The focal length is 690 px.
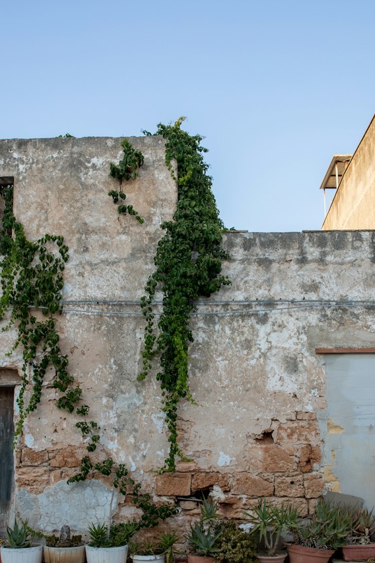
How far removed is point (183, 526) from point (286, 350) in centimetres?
277

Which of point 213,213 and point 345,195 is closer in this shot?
point 213,213

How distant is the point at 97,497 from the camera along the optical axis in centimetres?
919

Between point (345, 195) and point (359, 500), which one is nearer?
point (359, 500)

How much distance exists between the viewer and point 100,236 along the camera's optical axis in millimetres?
10013

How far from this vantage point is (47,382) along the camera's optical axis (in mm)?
9566

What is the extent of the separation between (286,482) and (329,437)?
2.84 ft

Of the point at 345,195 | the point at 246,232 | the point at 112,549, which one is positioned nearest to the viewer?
the point at 112,549

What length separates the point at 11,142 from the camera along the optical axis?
34.2 ft

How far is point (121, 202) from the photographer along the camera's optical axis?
1010cm

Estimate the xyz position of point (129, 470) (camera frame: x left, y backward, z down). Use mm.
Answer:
(785, -9234, 2568)

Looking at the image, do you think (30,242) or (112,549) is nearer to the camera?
(112,549)

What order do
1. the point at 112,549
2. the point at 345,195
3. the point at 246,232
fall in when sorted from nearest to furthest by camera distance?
the point at 112,549
the point at 246,232
the point at 345,195

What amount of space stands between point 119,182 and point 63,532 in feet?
16.2

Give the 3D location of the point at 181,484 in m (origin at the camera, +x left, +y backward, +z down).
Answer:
(0.08, -9.11, 2.72)

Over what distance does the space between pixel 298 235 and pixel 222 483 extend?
365cm

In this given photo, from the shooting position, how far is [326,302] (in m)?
9.69

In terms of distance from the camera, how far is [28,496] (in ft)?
30.3

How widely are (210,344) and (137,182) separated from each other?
2.62 meters

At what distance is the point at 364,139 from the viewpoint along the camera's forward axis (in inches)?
634

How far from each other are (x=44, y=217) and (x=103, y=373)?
2.44m

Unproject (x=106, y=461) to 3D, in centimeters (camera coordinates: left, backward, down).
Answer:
(109, -918, 242)

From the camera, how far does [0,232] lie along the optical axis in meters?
10.3
